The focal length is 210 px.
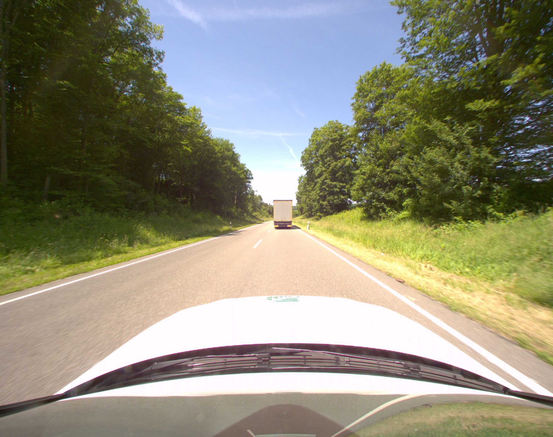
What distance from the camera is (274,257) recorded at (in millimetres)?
8157

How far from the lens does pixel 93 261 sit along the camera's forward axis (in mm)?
8345

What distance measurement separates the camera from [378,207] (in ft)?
61.2

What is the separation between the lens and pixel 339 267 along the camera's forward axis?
6.24 metres

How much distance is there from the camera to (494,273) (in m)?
4.79

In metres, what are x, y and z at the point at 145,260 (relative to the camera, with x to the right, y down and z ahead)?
(-5.17, 1.62, 7.92)

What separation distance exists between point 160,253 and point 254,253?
4.31 meters

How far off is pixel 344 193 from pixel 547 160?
31.1m

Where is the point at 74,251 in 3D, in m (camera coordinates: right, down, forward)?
(-9.40, 1.53, 9.44)

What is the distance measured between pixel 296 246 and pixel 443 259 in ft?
21.3

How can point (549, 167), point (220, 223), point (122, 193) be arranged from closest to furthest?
point (549, 167) < point (122, 193) < point (220, 223)

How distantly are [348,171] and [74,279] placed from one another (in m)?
37.1

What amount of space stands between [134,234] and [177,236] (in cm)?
261

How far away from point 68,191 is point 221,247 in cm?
1769

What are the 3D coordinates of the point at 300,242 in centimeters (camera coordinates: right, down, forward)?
(125, 156, 1270)

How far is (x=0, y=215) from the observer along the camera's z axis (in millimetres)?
9746

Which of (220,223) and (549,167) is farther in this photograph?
(220,223)

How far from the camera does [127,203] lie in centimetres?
2026

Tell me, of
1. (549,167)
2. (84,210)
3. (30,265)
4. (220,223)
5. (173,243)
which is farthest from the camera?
(220,223)

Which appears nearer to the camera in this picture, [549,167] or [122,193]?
[549,167]

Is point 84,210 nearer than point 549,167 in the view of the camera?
No

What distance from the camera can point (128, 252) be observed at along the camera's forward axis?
383 inches

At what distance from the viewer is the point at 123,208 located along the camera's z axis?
21.0 m
